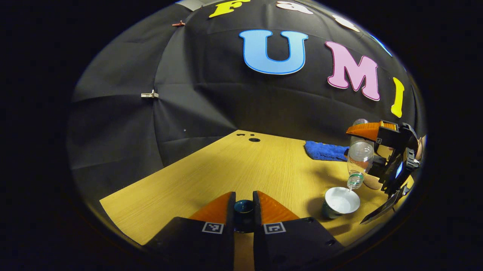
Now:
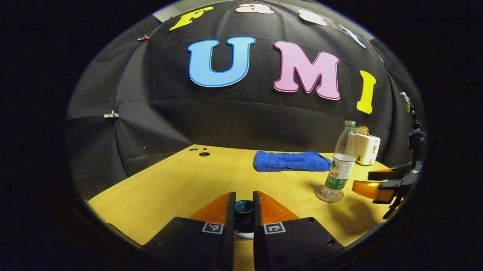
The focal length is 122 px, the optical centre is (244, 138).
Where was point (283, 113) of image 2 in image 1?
[334, 108]
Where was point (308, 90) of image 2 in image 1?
[355, 89]
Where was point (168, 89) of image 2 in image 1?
[218, 72]
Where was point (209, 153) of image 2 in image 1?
[259, 139]
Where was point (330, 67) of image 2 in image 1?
[372, 71]
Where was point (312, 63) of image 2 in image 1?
[358, 65]
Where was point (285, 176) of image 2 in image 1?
[336, 166]
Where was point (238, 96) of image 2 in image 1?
[295, 86]
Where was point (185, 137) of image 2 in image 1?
[229, 122]
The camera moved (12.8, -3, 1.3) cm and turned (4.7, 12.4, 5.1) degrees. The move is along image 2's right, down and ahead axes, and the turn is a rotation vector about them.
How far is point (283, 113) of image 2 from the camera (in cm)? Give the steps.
Match in image 1: (334, 108)
Lens distortion: too large to triangulate
Estimated depth: about 54.2 cm
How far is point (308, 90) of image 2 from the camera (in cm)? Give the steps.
Match in image 1: (355, 89)
Lens distortion: too large to triangulate
Estimated depth: about 46.7 cm
